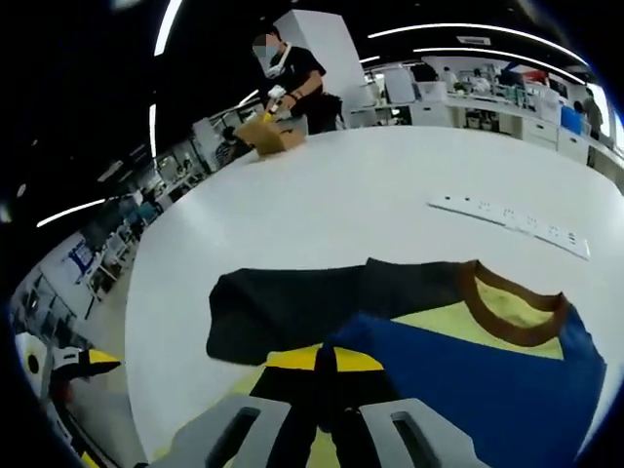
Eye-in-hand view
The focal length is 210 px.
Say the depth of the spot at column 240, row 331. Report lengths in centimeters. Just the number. 21.3
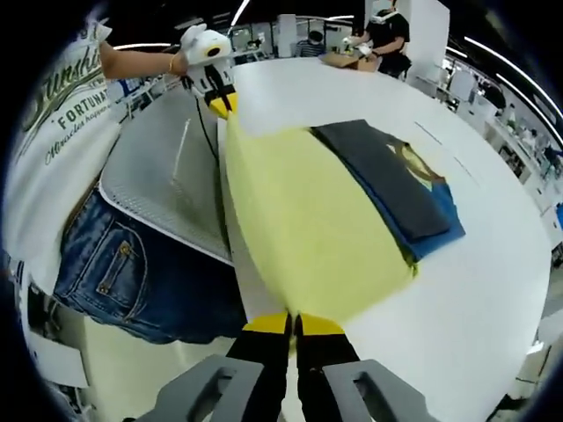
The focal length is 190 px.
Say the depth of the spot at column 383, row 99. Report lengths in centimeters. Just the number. 51.4
